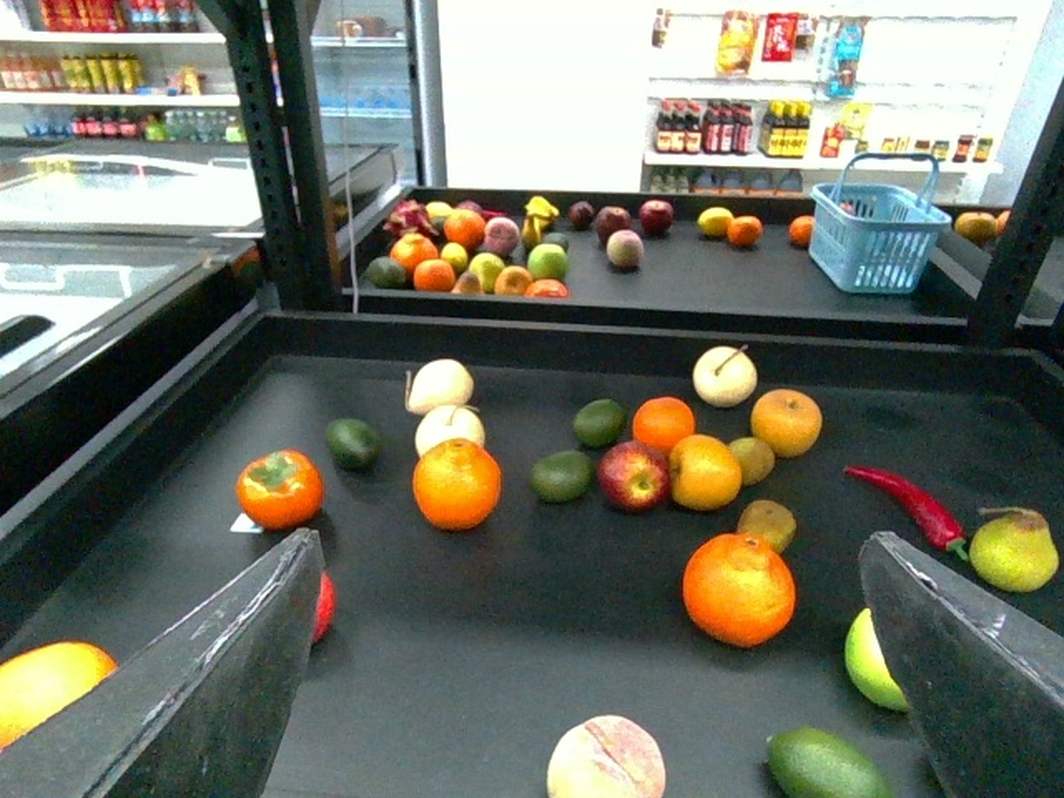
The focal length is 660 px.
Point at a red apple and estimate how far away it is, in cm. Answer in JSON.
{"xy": [632, 477], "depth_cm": 75.6}
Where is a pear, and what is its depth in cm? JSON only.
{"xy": [1014, 551], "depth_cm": 66.0}
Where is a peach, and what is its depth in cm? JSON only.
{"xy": [604, 762], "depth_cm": 46.1}
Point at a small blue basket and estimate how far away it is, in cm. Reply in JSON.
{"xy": [878, 235], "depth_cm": 152.2}
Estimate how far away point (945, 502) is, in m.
0.807
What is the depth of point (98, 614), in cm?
64.3
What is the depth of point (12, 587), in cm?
61.5
